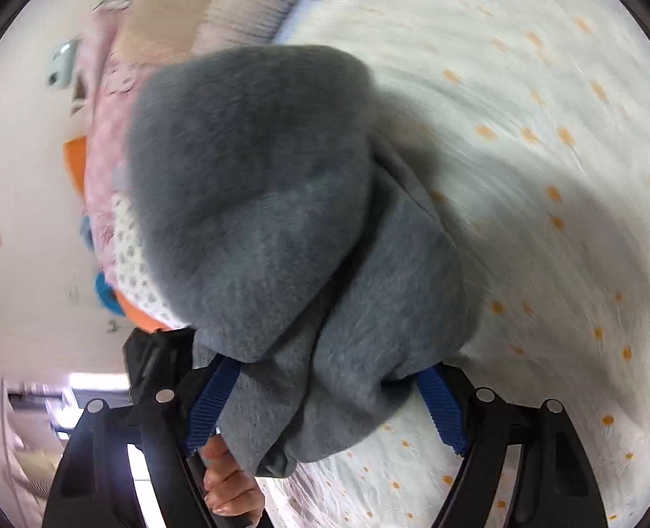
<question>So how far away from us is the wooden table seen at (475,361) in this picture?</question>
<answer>no wooden table visible</answer>
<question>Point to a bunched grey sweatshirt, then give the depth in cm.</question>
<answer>(273,224), 8.6 cm</answer>
